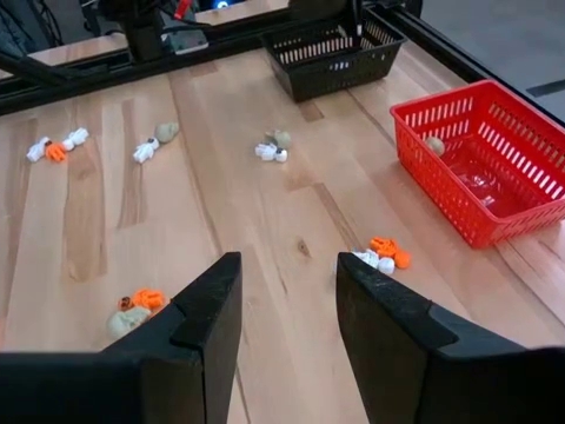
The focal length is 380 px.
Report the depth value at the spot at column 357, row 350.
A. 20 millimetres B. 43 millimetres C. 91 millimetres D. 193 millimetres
C. 91 millimetres
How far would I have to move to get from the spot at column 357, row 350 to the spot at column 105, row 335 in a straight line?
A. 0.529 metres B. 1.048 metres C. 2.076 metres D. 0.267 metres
D. 0.267 metres
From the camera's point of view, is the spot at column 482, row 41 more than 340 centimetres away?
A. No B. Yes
A. No
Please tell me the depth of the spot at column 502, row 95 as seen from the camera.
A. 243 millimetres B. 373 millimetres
B. 373 millimetres
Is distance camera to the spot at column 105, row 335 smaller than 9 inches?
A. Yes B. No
B. No
